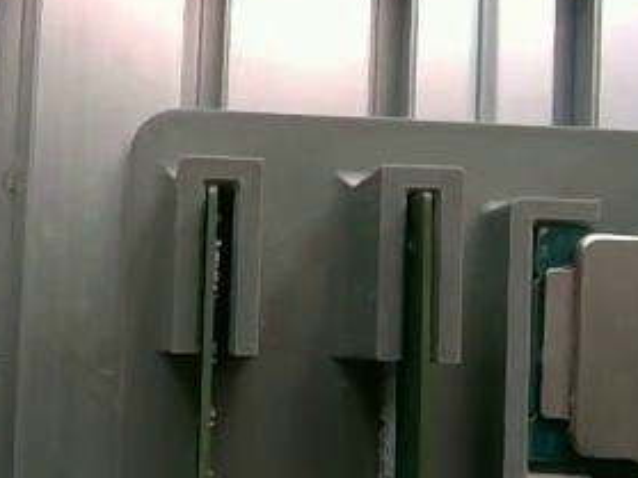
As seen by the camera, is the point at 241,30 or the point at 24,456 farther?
the point at 241,30

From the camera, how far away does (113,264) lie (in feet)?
0.595

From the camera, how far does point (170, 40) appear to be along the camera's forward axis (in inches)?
7.49

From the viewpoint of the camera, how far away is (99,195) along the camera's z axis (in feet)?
0.600

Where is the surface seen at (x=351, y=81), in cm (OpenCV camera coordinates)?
(0.6, -3.3, 19.8)

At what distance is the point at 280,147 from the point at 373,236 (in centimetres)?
3.3

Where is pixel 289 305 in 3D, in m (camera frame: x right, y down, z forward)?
(-0.006, 0.014, 0.184)

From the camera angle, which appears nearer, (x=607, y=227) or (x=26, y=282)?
(x=26, y=282)

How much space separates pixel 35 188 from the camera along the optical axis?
0.180 metres

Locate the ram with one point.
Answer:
(206, 431)

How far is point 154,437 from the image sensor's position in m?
0.177

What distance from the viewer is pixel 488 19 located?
8.17 inches

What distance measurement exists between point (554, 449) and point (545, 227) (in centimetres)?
4.3

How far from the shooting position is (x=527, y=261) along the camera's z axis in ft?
0.598

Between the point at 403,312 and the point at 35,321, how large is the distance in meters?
0.073

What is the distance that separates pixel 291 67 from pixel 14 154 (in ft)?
0.200

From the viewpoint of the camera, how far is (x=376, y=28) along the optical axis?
0.204 metres
